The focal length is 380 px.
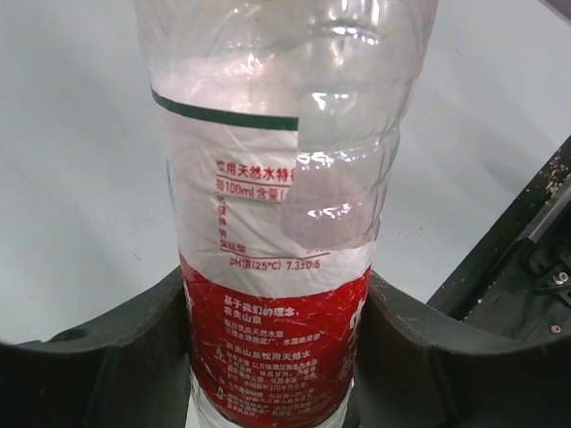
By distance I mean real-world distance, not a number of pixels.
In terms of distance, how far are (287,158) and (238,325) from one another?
4.2 cm

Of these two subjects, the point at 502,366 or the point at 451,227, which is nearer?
the point at 502,366

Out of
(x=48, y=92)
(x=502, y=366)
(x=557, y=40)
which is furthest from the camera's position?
(x=557, y=40)

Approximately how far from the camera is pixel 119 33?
1.452 feet

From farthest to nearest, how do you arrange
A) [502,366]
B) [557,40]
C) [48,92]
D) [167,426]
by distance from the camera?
[557,40] > [48,92] > [167,426] > [502,366]

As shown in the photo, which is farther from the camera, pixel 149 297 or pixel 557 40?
pixel 557 40

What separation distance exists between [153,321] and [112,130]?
37.8 cm

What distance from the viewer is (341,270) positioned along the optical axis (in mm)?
84

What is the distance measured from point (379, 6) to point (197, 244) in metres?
0.06

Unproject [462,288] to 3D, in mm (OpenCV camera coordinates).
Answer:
(189, 79, 403)

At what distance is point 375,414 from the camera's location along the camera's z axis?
95mm

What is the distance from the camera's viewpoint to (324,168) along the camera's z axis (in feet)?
0.23

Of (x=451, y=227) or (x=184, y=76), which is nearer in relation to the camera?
(x=184, y=76)

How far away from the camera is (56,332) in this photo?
343 millimetres

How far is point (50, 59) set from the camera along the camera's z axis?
42.2 cm

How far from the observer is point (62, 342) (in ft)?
0.23

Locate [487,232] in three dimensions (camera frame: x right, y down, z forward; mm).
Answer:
(228, 21, 428)

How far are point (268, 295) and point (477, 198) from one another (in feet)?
1.38

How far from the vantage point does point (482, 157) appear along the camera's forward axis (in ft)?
1.49

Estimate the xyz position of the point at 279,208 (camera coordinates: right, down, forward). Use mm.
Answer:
(-1, -1, 73)

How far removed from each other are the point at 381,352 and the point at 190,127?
67mm

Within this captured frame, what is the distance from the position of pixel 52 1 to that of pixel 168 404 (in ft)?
1.72

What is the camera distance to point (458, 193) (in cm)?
43.5
